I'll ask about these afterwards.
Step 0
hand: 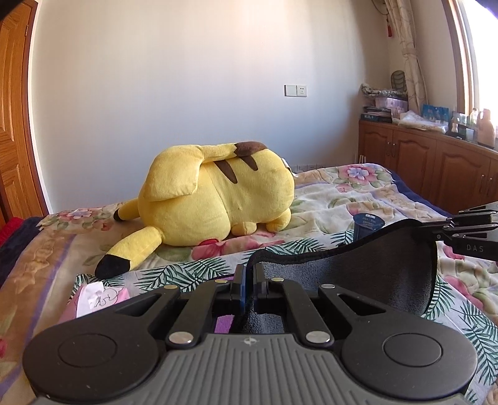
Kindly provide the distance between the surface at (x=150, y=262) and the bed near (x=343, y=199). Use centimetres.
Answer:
About 60.3 centimeters.
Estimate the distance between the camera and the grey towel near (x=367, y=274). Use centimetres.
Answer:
About 20.8 centimeters.
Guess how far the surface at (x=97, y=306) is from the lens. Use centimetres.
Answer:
About 23.3 centimeters.
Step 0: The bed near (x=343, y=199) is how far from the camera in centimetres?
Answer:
About 72.5 centimeters.
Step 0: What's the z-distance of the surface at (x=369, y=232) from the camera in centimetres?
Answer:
About 40.0 centimeters.
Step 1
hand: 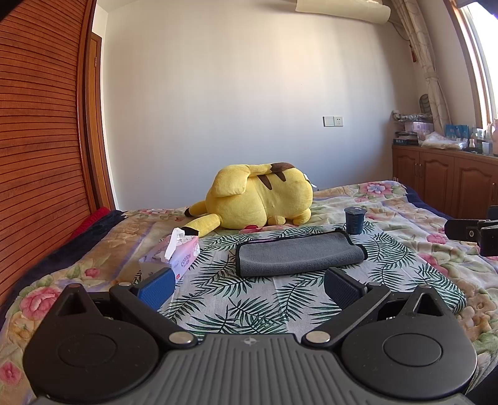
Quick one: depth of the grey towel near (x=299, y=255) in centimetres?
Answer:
About 52.6 centimeters.
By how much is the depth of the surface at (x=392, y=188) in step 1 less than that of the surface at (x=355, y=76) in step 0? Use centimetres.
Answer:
44.7 centimeters.
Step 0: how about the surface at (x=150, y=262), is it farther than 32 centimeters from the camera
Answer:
Yes.
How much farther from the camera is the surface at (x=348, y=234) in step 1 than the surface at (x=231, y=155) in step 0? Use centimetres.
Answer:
10.8 centimeters.
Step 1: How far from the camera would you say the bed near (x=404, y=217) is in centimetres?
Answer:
About 74.4 centimeters.
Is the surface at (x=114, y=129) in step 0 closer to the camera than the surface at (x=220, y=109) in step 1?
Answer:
Yes.
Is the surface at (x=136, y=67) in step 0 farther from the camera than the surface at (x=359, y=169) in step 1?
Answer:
No.
